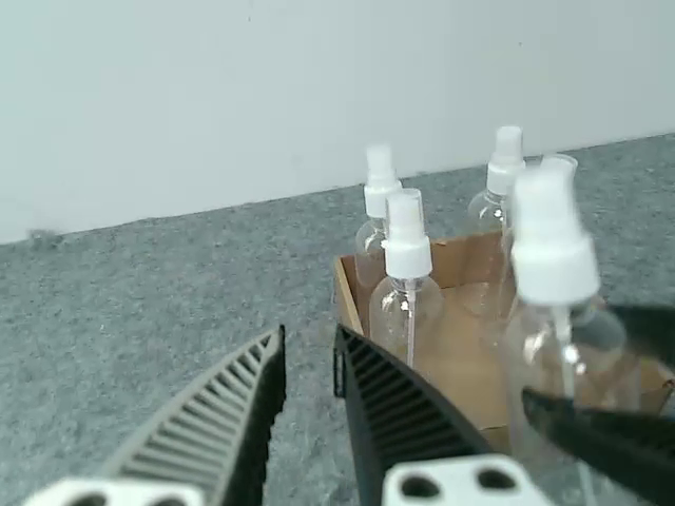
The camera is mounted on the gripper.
the pale wall at pixel (211, 95) distance from viewpoint (centimetres): 49.2
pixel (160, 108) distance from viewpoint (centimetres): 48.9
pixel (374, 356) distance from viewpoint (centimetres): 11.3
pixel (43, 440) distance from viewpoint (centimetres): 32.2
pixel (170, 164) distance from viewpoint (centimetres): 52.6
